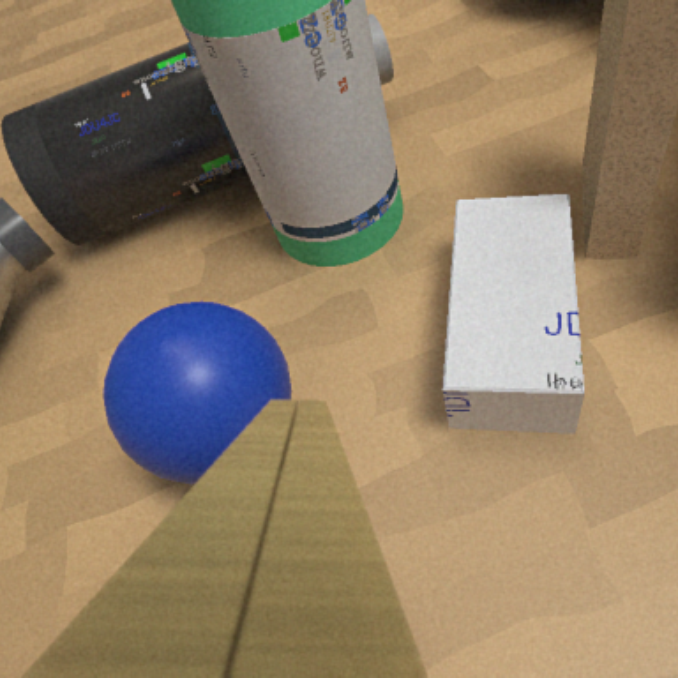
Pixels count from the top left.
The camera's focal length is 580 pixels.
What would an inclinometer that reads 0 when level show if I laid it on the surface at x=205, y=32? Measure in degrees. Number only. 89
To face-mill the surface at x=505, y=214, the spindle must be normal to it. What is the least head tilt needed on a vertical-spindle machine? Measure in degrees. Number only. 0
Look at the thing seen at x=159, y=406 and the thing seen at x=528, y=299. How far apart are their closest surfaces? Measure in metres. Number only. 0.047
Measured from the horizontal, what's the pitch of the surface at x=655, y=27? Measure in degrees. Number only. 90
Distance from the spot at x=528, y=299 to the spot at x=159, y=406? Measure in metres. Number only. 0.113
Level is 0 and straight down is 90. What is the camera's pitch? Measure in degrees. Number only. 53
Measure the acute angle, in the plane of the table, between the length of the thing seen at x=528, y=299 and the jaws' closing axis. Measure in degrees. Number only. 82
